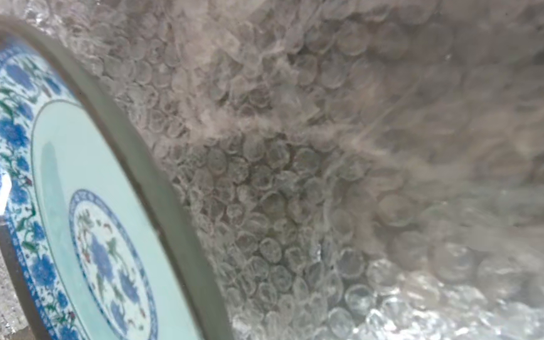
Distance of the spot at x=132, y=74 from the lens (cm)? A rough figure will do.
The depth of the spot at x=132, y=74 is 19 centimetres.
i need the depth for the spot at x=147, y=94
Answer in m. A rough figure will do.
From the lens, the spot at x=147, y=94 is about 0.18 metres away.
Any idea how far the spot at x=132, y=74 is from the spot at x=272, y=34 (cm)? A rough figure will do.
The straight-line distance between the spot at x=132, y=74 and the spot at x=272, y=34 is 8 centimetres.
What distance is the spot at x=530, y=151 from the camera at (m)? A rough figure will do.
In this image, the depth of the spot at x=530, y=151 is roughly 0.10 metres.
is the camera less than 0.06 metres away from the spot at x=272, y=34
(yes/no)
no
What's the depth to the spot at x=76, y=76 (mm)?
The spot at x=76, y=76 has a depth from the camera of 85 millimetres.
